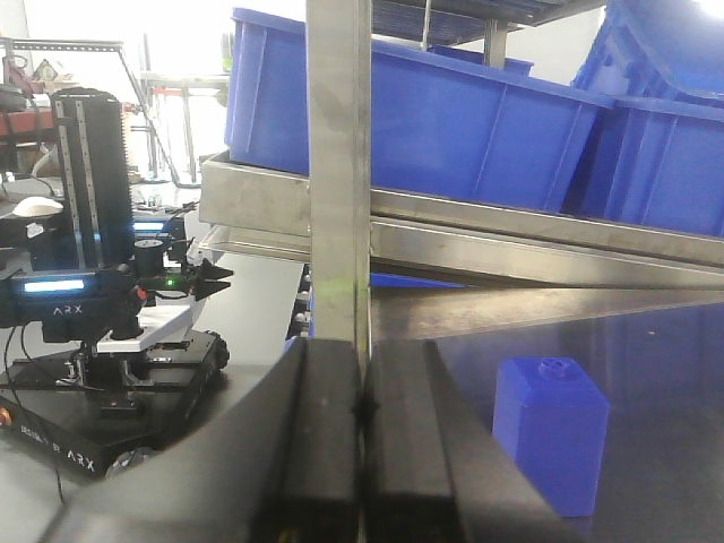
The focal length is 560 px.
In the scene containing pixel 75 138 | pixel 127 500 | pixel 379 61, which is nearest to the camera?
pixel 127 500

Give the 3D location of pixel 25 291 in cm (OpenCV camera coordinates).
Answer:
(-67.1, 9.2, 119.4)

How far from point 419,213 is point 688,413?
0.33 m

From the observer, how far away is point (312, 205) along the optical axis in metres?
0.57

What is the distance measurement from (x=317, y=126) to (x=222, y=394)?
1346mm

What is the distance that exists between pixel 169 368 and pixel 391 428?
1.66 meters

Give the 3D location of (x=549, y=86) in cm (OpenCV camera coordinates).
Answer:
(23.8, -18.9, 66.3)

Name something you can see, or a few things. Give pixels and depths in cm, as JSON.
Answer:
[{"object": "steel upright post", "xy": [339, 169], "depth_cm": 56.8}]

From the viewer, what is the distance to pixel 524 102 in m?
0.68

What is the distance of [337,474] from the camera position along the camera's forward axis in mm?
74

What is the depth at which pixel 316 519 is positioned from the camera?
6.9 centimetres

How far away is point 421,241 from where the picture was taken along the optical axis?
0.60 meters

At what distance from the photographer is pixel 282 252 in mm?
651

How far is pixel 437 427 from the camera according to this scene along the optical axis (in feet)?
0.27

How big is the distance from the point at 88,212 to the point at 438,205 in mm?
1078

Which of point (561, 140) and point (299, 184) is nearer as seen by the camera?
point (299, 184)

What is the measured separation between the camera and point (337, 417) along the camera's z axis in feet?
0.28
